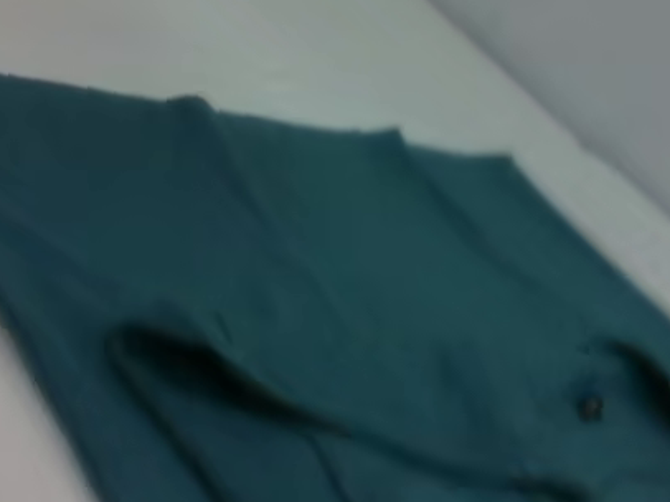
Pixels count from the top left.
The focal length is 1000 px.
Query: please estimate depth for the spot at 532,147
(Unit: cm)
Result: 92.1 cm.
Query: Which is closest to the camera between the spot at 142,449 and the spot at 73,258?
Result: The spot at 142,449 is closest.
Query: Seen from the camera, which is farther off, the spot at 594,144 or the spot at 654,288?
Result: It's the spot at 594,144.
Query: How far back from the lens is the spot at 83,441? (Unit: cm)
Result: Looks like 29.7 cm.
